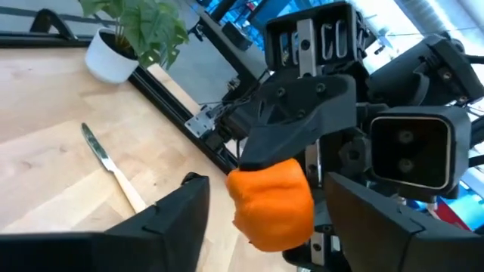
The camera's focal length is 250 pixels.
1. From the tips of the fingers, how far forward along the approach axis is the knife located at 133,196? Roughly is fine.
24 centimetres
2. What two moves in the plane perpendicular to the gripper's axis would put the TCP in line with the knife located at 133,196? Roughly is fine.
Left 19 centimetres, down 17 centimetres
